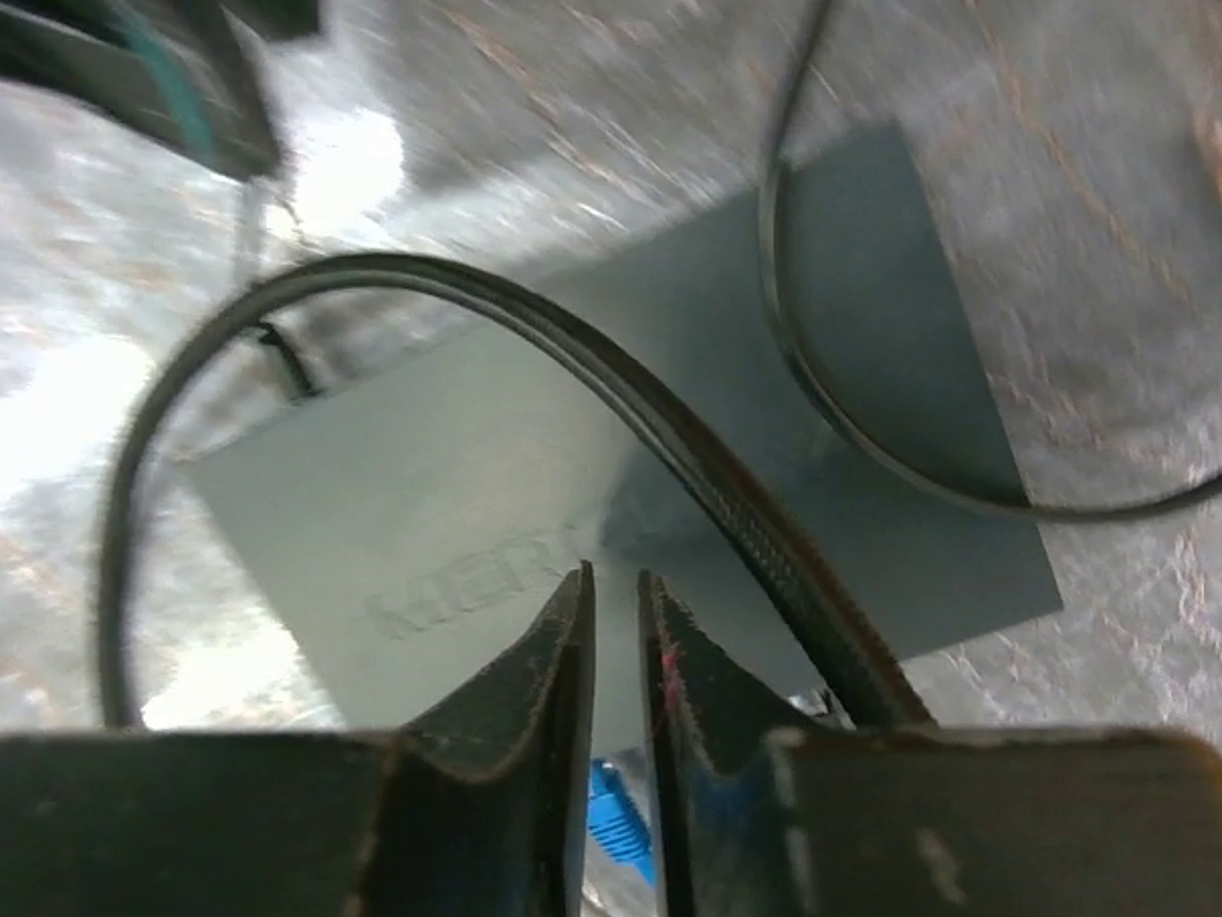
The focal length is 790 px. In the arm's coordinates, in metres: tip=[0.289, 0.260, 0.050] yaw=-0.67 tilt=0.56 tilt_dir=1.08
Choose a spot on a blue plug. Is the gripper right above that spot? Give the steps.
Blue plug: at (621, 812)
Where the gripper would land: (625, 558)
Gap right in the picture ≈ -0.003 m
Gap up in the picture ≈ -0.074 m
Picture right, in the arm's axes = (cos(yaw), sin(yaw)) = (cos(-0.67), sin(-0.67)) = (0.784, -0.621)
Picture up, in the arm's axes = (-sin(yaw), cos(yaw)) = (0.621, 0.784)
Move = gap right × picture right + gap up × picture up = -0.003 × (0.784, -0.621) + (-0.074) × (0.621, 0.784) = (-0.048, -0.056) m
Goal = tip + move = (0.289, 0.260) + (-0.048, -0.056) = (0.241, 0.204) m
Distance to move = √((-0.048)² + (-0.056)²) = 0.074 m
Lined up (within 0.02 m)? 0.074 ≥ 0.02, so no
